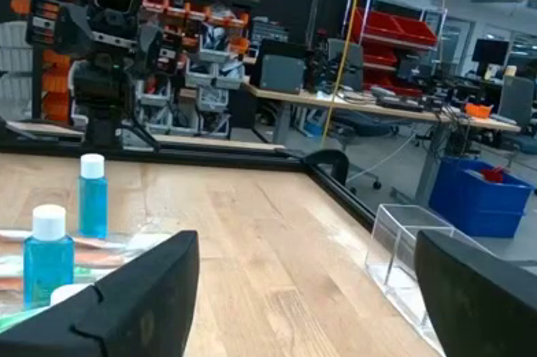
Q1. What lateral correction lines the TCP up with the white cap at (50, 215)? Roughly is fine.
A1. left by 17 centimeters

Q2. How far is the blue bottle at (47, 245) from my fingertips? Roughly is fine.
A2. 28 centimeters

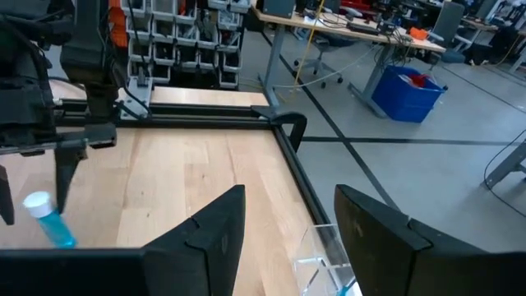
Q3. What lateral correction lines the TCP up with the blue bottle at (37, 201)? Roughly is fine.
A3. left by 26 centimeters

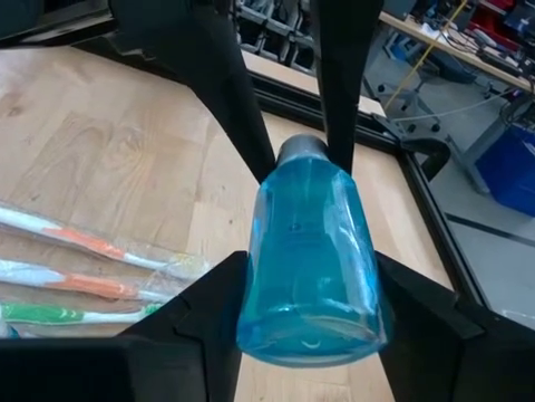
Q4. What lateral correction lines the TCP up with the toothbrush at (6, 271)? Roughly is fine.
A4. left by 18 centimeters

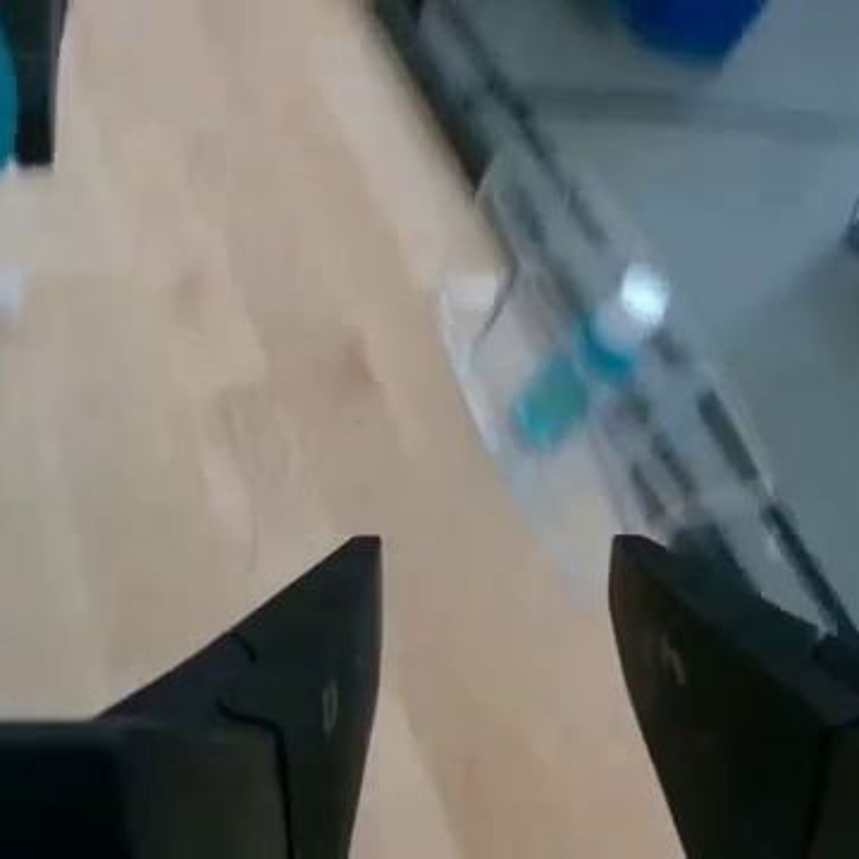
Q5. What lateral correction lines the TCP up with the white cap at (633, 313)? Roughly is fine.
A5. right by 7 centimeters

